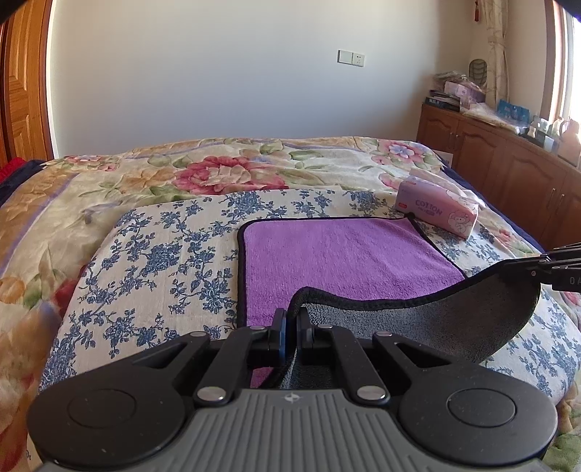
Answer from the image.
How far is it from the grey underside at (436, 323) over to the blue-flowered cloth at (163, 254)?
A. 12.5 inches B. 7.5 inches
A
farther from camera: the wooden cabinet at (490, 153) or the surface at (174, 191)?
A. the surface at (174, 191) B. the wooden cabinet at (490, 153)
B
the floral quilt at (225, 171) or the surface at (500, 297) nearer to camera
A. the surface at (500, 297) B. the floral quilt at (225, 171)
A
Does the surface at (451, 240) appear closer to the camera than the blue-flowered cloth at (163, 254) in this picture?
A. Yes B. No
B
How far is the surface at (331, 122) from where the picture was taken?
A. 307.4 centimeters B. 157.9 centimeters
B
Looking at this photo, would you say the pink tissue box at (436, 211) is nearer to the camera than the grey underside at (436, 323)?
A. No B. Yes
A
